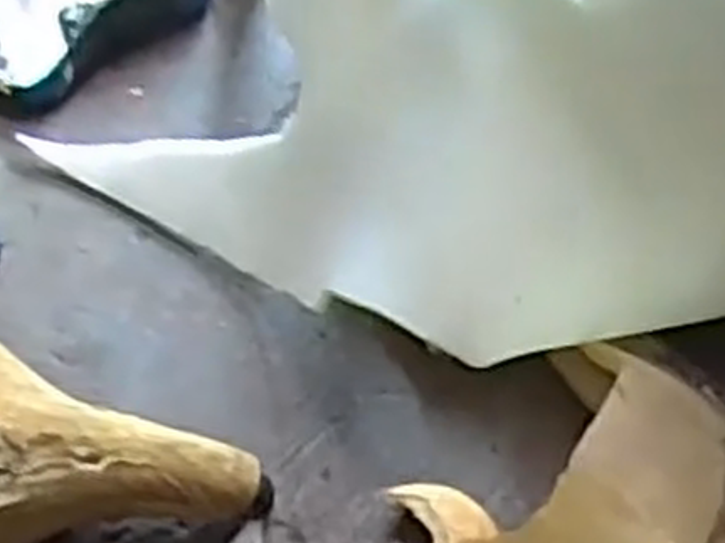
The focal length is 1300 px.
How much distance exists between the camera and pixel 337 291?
2.571ft

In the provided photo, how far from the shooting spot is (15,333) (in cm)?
83.3

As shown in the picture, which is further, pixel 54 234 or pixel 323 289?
pixel 54 234

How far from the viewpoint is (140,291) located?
2.836 feet

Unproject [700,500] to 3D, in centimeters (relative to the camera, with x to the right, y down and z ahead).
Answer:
(18.7, 12.6, 70.4)

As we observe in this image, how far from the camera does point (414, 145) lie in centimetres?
78.2

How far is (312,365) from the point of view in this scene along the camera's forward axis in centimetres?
83.7

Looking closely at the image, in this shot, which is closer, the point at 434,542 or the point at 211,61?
the point at 434,542

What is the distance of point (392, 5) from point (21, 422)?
339mm

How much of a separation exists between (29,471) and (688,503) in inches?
14.15

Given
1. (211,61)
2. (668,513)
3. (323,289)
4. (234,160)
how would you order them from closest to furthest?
1. (668,513)
2. (323,289)
3. (234,160)
4. (211,61)

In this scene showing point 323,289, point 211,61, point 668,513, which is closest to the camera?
point 668,513

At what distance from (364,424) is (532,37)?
259mm

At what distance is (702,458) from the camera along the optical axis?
71.5 centimetres

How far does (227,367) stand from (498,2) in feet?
0.927

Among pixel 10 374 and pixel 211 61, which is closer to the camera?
pixel 10 374

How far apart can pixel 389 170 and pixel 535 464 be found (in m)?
0.202

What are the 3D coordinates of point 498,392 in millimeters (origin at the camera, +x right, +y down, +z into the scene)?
(87, 77, 825)

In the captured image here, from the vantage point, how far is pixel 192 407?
0.812m

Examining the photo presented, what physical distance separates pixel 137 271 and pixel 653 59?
36.3 centimetres

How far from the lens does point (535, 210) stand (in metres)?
0.737

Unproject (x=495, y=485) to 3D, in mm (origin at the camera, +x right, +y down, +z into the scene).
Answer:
(81, 131, 787)

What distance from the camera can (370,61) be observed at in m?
0.820
